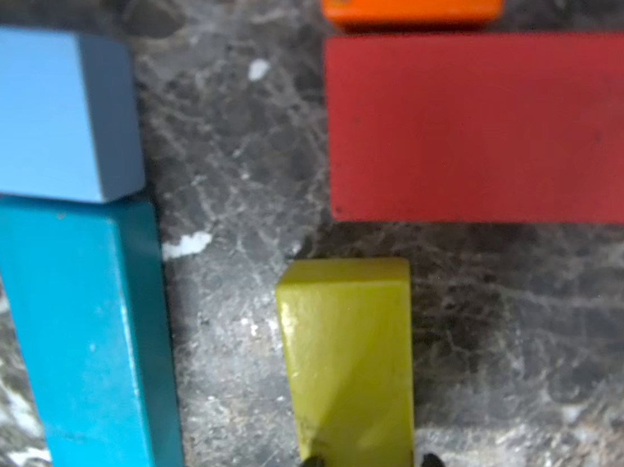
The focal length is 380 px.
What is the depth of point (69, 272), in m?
0.083
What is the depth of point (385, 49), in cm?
6.4
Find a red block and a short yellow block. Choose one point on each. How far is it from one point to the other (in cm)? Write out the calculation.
Red block: at (481, 126), depth ~ 6.8 cm
Short yellow block: at (341, 300), depth ~ 7.7 cm
Difference across the image ~ 3.9 cm
Depth difference = 7.7 - 6.8 = 0.9 cm
Distance = sqrt(difference across the image**2 + depth difference**2) = sqrt(3.9**2 + 0.9**2) = 4.0 cm
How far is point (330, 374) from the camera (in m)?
0.082
